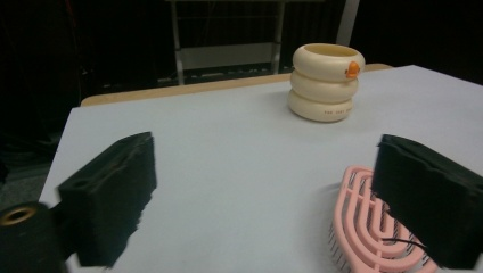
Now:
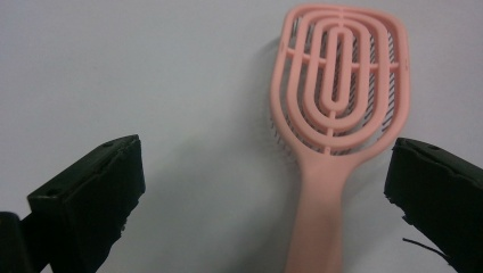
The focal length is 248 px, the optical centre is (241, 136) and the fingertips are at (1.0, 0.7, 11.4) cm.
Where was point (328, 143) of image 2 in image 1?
[378, 262]
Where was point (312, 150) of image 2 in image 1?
[365, 264]
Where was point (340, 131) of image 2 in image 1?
[386, 255]
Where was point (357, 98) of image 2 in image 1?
[399, 234]
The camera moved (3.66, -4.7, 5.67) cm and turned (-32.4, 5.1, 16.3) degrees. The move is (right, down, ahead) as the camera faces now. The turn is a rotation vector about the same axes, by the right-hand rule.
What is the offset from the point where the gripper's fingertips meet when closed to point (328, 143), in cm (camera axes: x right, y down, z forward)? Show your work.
In image 1: (378, 262)
Lens distortion: small
With the camera's turn undone = (378, 262) rotated by (32.4, -5.1, -16.3) degrees = (350, 77)
Shift in y = 77 - 143 = -66 px
Pixels from centre = 77 - 136 = -59 px
Depth = (focal length * move down - pixels from centre * move ahead) / shift = (248 * (-4.7) - (-59) * 5.67) / (-66) = (-1165.6 - (-334.53)) / (-66) = -831.07 / (-66) = 12.6 cm
Right of the camera = (x - centre x) * depth / focal length = (328 - 241) * 12.6 / 248 = 4.4 cm
Down from the camera = (y - centre y) * depth / focal length = (143 - 136) * 12.6 / 248 = 0.4 cm
Offset = (right, down, depth) - fingertips = (4.4, 0.4, 12.6) - (1.0, 0.7, 11.4) = (3.4, -0.3, 1.2) cm
Between the fingers? maybe
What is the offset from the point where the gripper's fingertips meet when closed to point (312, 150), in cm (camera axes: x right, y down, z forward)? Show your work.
In image 1: (365, 264)
Lens distortion: small
With the camera's turn undone = (365, 264) rotated by (32.4, -5.1, -16.3) degrees = (339, 82)
Shift in y = 82 - 150 = -68 px
Pixels from centre = 82 - 136 = -54 px
Depth = (focal length * move down - pixels from centre * move ahead) / shift = (248 * (-4.7) - (-54) * 5.67) / (-68) = (-1165.6 - (-306.18)) / (-68) = -859.42 / (-68) = 12.6 cm
Right of the camera = (x - centre x) * depth / focal length = (312 - 241) * 12.6 / 248 = 3.6 cm
Down from the camera = (y - centre y) * depth / focal length = (150 - 136) * 12.6 / 248 = 0.7 cm
Offset = (right, down, depth) - fingertips = (3.6, 0.7, 12.6) - (1.0, 0.7, 11.4) = (2.6, 0.0, 1.2) cm
Between the fingers? maybe
